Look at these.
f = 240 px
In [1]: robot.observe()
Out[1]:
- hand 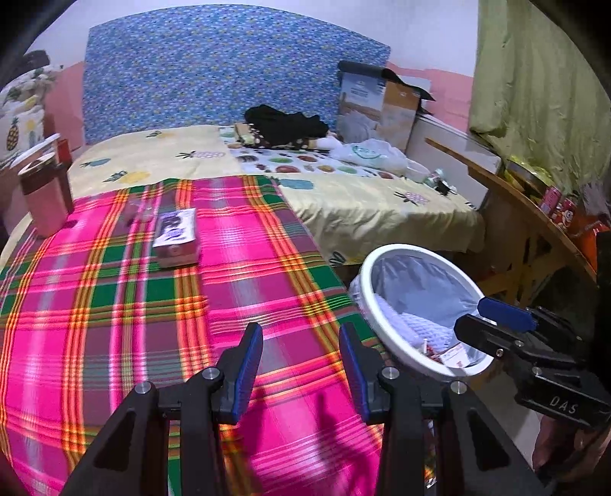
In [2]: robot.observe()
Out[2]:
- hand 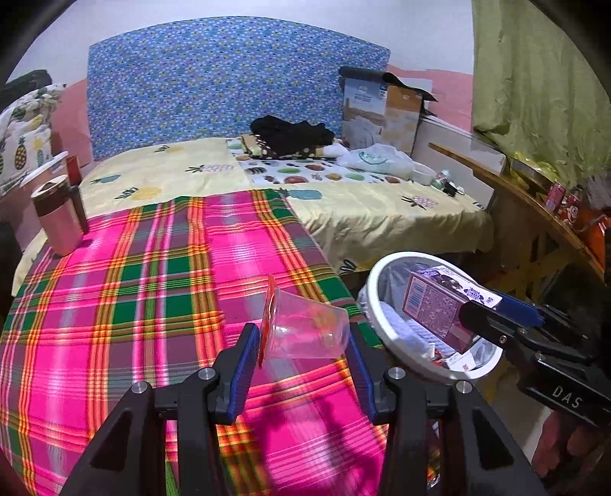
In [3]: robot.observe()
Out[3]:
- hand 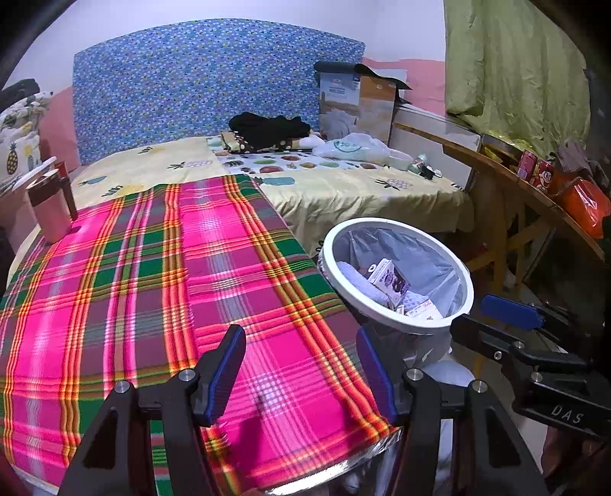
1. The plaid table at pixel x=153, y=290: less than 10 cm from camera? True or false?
False.
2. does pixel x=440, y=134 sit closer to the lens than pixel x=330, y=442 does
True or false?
False.
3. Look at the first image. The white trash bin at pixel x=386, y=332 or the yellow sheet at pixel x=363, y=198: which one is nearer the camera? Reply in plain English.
It's the white trash bin.
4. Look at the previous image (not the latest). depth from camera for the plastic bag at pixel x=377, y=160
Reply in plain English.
Around 99.7 cm.
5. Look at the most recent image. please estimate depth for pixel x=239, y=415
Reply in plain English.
I'd say 15.2 cm.
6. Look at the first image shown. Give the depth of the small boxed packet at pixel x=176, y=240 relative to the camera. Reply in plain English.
Around 23.4 cm.
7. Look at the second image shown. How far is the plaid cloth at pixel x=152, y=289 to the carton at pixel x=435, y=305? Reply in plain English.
31.2 cm
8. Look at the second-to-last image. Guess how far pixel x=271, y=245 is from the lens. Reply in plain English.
Roughly 35.7 cm.
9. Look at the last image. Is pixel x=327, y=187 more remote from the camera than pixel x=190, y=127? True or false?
False.
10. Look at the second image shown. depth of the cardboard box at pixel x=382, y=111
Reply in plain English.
Estimated at 99.2 cm.
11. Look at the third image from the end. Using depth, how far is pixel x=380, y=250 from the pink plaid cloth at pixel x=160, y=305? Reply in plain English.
About 30.9 cm apart.
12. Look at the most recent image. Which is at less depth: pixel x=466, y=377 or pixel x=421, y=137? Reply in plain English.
That's pixel x=466, y=377.
